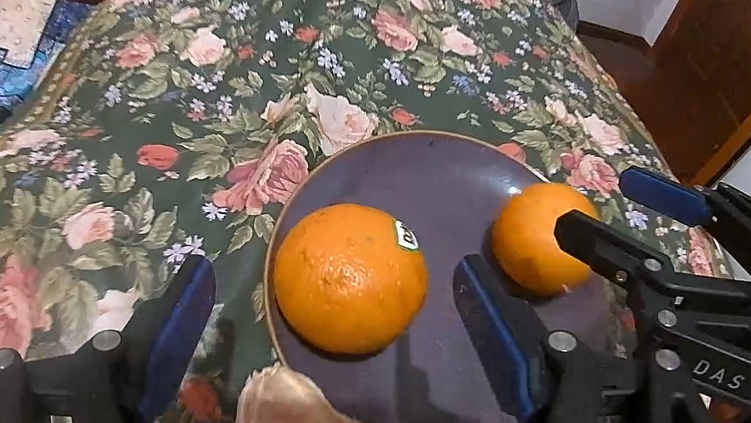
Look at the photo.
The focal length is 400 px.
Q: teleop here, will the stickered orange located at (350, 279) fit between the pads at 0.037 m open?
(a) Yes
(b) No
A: (b)
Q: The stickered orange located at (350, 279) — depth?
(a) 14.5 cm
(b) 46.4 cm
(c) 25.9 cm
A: (a)
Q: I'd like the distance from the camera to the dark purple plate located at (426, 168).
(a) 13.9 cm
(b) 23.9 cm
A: (b)
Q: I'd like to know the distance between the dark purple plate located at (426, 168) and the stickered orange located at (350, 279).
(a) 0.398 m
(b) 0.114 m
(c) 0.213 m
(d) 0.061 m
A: (b)
